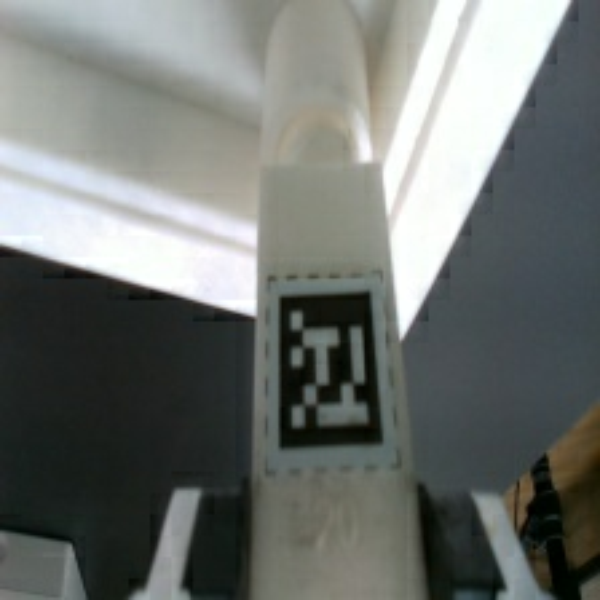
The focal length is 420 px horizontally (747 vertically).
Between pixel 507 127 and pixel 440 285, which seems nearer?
pixel 507 127

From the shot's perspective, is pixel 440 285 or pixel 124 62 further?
pixel 440 285

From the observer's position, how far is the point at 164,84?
142 millimetres

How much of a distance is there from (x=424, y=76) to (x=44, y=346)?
207 millimetres

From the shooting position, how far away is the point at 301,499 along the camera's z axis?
2.75 inches

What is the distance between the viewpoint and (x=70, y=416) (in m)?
0.258

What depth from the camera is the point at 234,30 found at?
133mm

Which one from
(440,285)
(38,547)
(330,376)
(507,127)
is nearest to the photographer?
(330,376)

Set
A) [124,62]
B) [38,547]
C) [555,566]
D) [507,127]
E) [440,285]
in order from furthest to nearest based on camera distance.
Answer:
[555,566] > [38,547] > [440,285] > [124,62] > [507,127]

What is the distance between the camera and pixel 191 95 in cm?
14.4

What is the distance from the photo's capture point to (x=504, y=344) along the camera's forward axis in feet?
0.708

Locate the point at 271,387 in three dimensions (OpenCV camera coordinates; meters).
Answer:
(-0.006, 0.009, 0.075)

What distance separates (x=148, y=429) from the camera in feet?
0.868

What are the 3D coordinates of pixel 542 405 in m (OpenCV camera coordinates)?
(0.137, 0.036, 0.244)

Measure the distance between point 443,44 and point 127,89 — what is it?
99 mm

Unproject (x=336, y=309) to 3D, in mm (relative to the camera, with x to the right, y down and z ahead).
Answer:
(6, 1, 78)

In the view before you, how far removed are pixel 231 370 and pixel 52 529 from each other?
22.3 centimetres

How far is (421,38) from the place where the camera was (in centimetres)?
10.6

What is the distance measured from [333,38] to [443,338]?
12.6 centimetres

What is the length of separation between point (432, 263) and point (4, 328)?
20.9 cm

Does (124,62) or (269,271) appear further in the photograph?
(124,62)

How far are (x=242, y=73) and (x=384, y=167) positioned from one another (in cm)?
5.1

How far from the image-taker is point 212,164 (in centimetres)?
13.9
